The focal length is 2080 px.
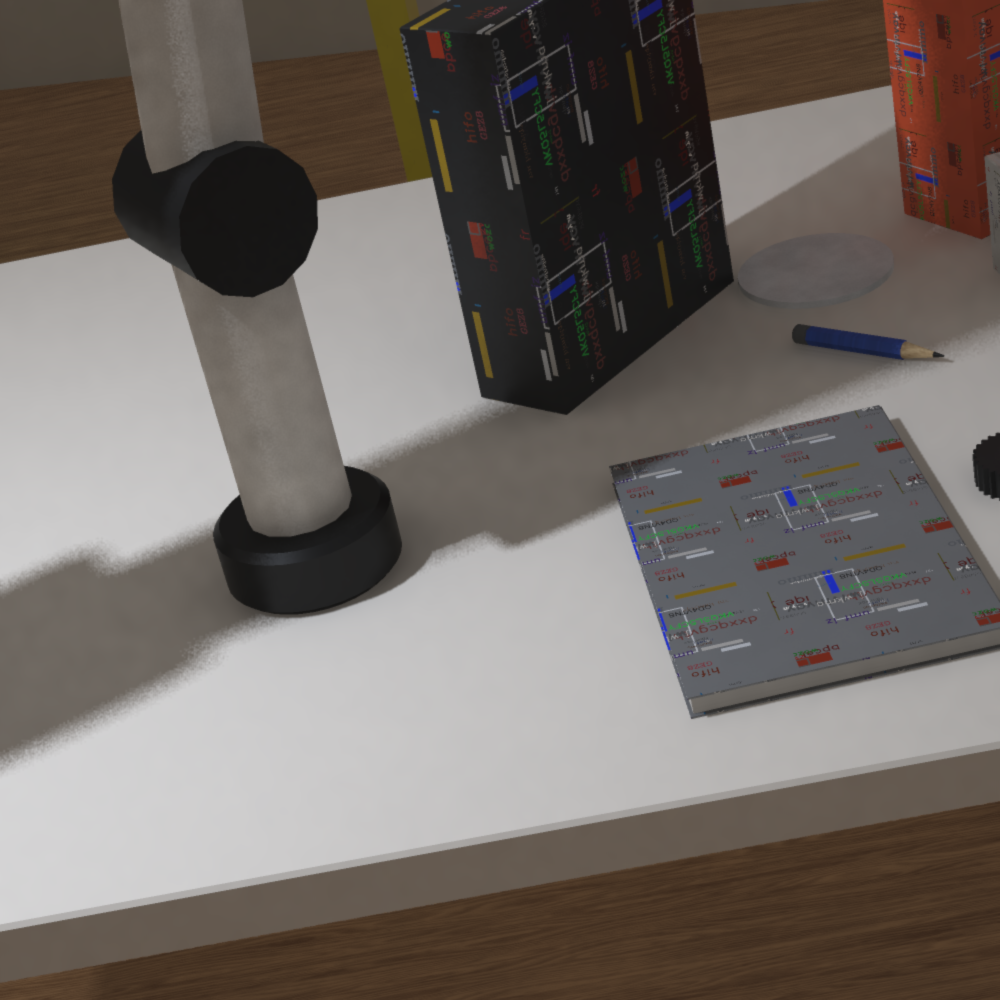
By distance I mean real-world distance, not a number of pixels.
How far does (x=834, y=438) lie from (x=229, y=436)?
0.293 m

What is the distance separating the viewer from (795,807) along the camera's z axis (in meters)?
0.822

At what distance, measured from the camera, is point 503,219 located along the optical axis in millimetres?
1062

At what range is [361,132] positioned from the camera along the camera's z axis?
3638 mm

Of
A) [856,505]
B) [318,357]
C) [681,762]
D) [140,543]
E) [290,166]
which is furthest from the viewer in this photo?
[318,357]

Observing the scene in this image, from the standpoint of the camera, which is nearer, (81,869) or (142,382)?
(81,869)

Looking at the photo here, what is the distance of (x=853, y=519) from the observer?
948mm

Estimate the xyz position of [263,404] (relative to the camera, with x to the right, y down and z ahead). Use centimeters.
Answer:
(-10.8, -4.4, 94.9)

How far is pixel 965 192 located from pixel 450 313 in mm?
308

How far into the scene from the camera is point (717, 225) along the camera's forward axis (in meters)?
1.184

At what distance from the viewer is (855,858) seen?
1.812 m

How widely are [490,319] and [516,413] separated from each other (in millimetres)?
54

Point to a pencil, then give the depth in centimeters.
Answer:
(859,343), 109.9 centimeters

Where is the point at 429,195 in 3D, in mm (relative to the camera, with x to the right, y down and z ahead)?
(-48, -207, 1415)

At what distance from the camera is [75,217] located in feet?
11.639

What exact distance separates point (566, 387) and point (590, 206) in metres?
0.096

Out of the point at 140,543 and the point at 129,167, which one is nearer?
the point at 129,167

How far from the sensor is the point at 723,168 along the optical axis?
135.7 centimetres
